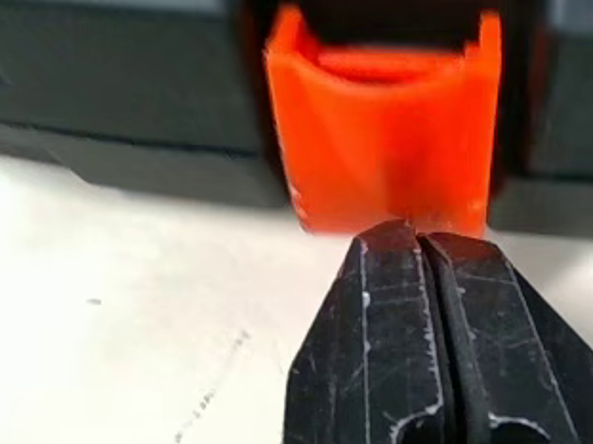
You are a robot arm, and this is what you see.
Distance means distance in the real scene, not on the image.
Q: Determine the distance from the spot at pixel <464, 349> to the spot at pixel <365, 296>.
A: Approximately 0.6 inches
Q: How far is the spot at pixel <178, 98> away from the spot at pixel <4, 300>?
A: Approximately 2.4 inches
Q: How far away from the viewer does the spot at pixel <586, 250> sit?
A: Approximately 4.6 inches
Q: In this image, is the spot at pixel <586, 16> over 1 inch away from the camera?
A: Yes
